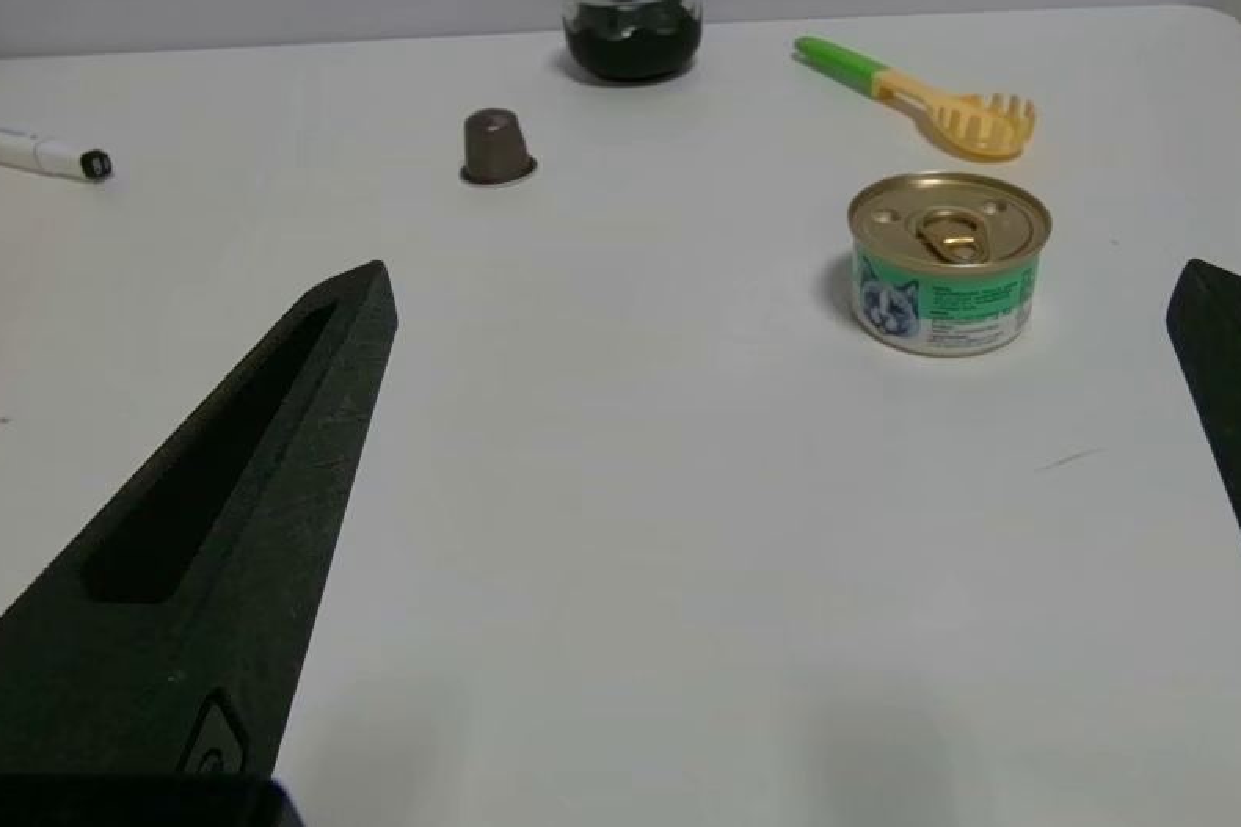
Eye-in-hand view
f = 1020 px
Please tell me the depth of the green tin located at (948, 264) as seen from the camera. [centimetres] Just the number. 34.1
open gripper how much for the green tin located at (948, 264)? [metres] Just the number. 0.061
